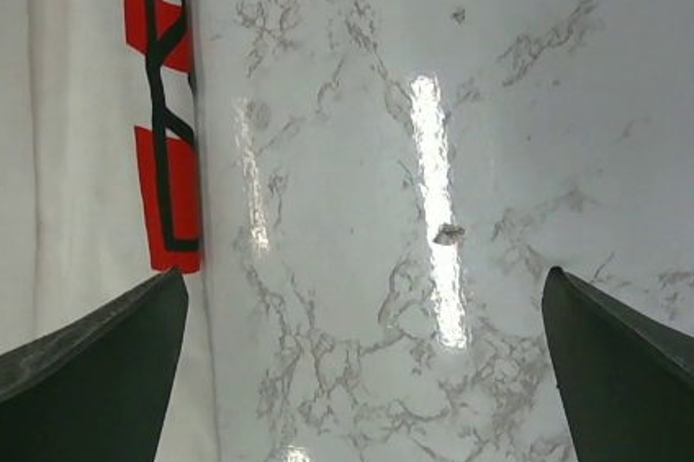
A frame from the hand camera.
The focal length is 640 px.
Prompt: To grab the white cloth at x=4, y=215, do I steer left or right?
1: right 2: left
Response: 2

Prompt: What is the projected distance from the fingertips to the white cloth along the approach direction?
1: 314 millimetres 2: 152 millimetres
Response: 2

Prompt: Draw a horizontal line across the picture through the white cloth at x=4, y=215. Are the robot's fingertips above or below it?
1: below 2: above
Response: 1

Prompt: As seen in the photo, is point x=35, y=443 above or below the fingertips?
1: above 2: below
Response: 2

